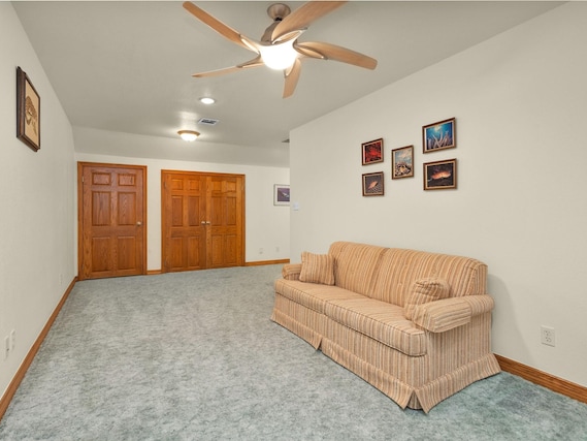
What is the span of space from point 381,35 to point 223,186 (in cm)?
499

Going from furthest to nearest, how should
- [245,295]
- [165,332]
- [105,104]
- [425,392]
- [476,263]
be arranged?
1. [245,295]
2. [105,104]
3. [165,332]
4. [476,263]
5. [425,392]

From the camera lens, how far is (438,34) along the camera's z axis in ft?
7.81

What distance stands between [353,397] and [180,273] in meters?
4.88

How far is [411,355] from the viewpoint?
197 cm

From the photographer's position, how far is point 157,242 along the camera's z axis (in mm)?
6181

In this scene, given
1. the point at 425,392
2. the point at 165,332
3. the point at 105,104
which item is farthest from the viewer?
the point at 105,104

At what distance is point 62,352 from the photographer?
2.59m

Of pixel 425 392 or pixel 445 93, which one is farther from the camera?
pixel 445 93

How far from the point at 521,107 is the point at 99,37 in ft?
9.81

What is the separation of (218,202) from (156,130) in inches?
89.6

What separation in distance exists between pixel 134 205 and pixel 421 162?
16.5ft

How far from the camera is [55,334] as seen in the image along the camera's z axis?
9.78 ft

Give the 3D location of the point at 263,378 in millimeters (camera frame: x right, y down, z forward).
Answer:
(-209, 1086, 2265)

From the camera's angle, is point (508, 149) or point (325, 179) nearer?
point (508, 149)

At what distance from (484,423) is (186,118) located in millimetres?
4200

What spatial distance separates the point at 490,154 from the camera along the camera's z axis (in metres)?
2.49

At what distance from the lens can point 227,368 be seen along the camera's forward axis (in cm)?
240

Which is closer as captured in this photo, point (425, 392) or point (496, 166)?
point (425, 392)

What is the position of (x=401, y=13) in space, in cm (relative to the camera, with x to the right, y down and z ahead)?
(68, -130, 210)

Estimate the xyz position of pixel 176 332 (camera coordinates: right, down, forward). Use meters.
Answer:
(-1.12, 1.06, 3.11)

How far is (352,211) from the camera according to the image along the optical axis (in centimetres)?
378

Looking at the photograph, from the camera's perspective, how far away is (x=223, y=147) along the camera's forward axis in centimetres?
587
